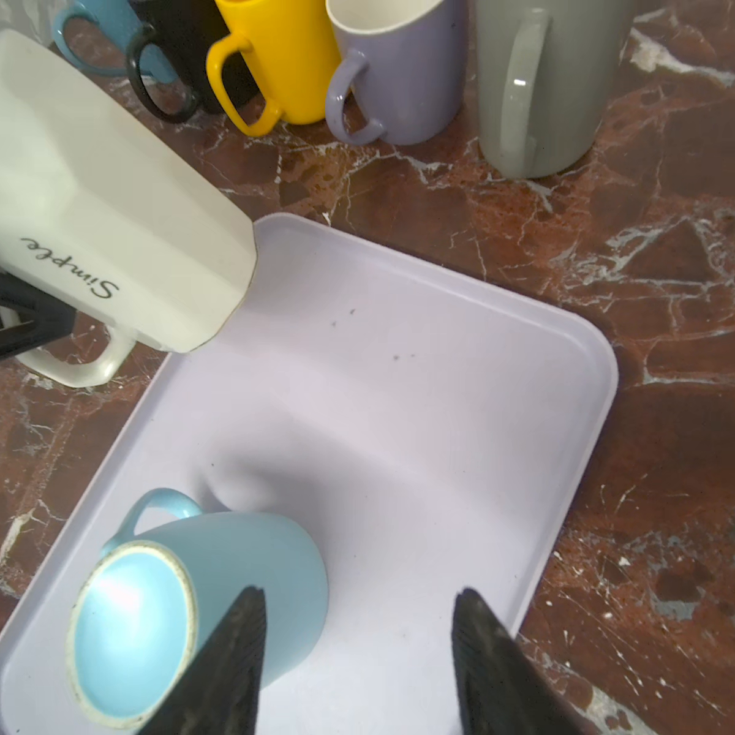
<question>Which way should the end effector shift to line up with the blue mug at pixel 162,588, left or right?</question>
<answer>left</answer>
<question>how far should the hand go to the side and up or down to be in front of the grey mug at pixel 549,44
No need to be exact.</question>
<answer>right 4 in / up 5 in</answer>
<question>Which ways, and how much each, should the gripper shift so its fingertips land on the white mug at pixel 59,187? No need to be exact.</question>
<answer>left 4 in / up 3 in / forward 4 in</answer>
